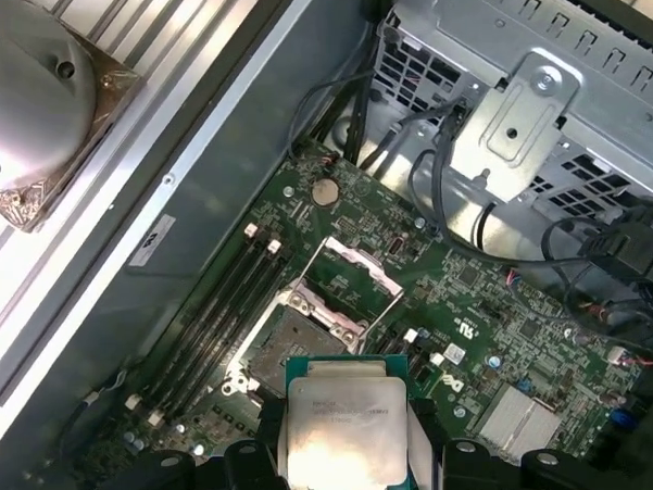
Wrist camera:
How far does the cpu cover at (x=367, y=264) lie from the point of view of this shot? Answer in a sentence. Answer: Judging by eye, the cpu cover at (x=367, y=264) is 12.5 inches from the camera.
Does pixel (x=476, y=75) appear deeper in the image than pixel (x=538, y=394)? (Y/N) Answer: N
I'd like the distance from the camera to pixel (x=642, y=28). Answer in a sentence. Answer: The camera depth at pixel (x=642, y=28) is 9.7 inches.
Which sits further from the lens, pixel (x=402, y=362) or pixel (x=579, y=300)? Answer in a sentence. Answer: Comparing pixel (x=402, y=362) and pixel (x=579, y=300), the more distant object is pixel (x=579, y=300).
What is the depth value of pixel (x=2, y=58)? Answer in a sentence. Answer: Pixel (x=2, y=58) is at a depth of 10.7 inches.
